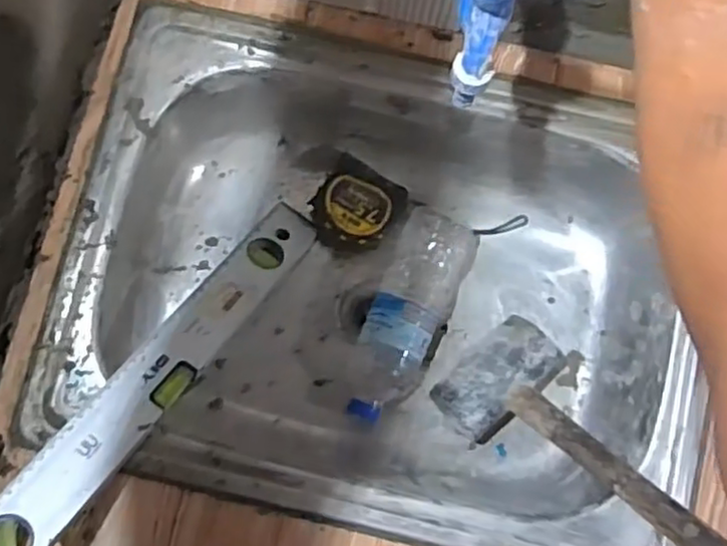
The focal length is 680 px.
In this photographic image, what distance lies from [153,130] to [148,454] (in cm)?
27.9

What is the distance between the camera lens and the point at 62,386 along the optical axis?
53.4 cm

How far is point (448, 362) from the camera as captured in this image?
68.8cm

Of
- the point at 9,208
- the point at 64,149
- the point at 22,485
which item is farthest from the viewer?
the point at 64,149

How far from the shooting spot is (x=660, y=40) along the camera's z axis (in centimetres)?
25.2

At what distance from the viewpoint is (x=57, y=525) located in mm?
450

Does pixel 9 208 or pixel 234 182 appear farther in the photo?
pixel 234 182

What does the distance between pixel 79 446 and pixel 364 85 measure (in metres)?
0.378

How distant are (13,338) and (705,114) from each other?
50.9 centimetres

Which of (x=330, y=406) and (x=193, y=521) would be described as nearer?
(x=193, y=521)

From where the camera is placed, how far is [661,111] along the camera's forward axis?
0.258 meters

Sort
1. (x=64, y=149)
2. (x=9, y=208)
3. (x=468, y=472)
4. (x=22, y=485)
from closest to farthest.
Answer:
(x=22, y=485)
(x=9, y=208)
(x=64, y=149)
(x=468, y=472)

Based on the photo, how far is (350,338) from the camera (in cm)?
68.5

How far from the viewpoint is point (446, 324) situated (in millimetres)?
697

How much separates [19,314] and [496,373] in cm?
41.6

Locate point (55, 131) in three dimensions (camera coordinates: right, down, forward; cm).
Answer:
(-25.8, -11.8, 56.0)

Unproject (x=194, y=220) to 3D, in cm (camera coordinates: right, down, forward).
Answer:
(-17.4, -5.4, 69.0)

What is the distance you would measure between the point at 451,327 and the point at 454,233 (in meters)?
0.098

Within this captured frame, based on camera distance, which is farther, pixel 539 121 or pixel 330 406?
pixel 330 406

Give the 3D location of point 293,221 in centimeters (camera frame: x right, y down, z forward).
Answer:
(-7.1, -5.2, 68.1)

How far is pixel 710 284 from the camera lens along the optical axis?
255 mm

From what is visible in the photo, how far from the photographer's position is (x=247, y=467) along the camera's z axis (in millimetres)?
524

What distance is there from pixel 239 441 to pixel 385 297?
0.202 metres
